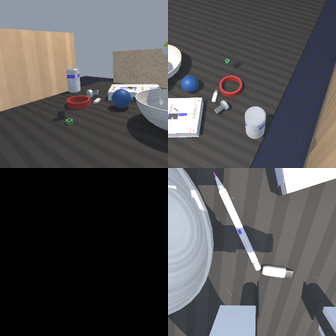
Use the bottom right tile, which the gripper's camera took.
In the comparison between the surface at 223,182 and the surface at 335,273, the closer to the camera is the surface at 223,182.
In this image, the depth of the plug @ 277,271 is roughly 19 cm.
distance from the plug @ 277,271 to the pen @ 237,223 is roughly 9 cm
